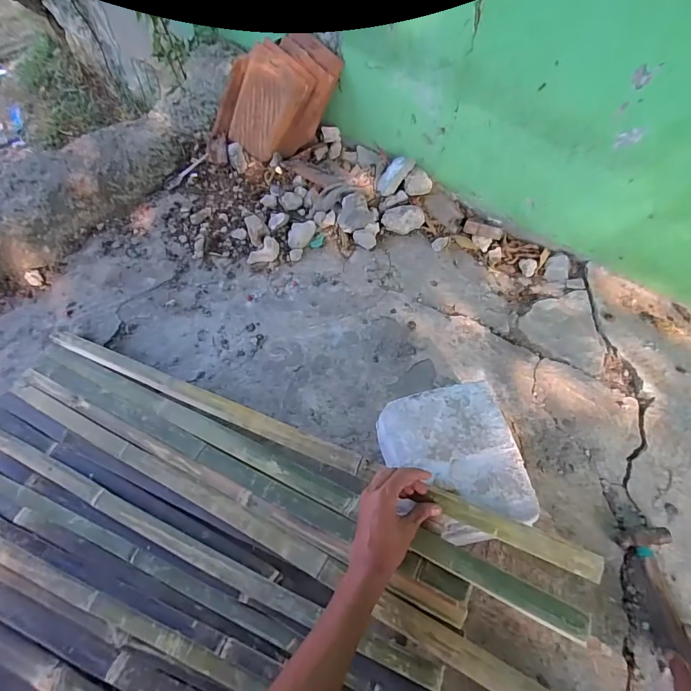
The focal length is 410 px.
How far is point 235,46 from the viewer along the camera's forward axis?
1.325m

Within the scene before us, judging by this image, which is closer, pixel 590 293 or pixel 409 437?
pixel 409 437

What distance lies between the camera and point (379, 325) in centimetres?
89.9

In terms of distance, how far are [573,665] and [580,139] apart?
2.881 ft

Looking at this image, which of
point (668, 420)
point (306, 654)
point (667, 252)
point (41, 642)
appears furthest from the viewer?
point (667, 252)

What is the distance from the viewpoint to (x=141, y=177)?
115.6 centimetres

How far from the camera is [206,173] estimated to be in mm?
1185

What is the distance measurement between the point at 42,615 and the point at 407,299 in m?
0.825

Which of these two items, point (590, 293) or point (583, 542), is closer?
point (583, 542)

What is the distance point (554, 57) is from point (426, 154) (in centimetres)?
36.1

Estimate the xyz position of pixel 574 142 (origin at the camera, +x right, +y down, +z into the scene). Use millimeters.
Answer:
(450, -399, 814)

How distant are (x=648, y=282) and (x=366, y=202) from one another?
65.7 cm

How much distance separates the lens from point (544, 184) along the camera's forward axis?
913mm

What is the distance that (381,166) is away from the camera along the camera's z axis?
1.150 m

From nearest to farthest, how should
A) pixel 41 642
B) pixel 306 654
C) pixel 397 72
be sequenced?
pixel 306 654 < pixel 41 642 < pixel 397 72

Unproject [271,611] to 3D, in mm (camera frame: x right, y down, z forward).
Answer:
(-99, 353, 551)

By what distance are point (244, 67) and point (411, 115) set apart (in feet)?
1.548

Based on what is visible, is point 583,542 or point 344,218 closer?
point 583,542

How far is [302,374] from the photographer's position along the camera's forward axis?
0.839 metres

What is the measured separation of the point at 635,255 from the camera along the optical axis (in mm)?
872

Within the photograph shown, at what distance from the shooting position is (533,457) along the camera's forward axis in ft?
2.374

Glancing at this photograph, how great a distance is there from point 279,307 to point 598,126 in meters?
0.720

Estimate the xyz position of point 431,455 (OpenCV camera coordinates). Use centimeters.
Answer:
(13.0, 16.5, 62.7)
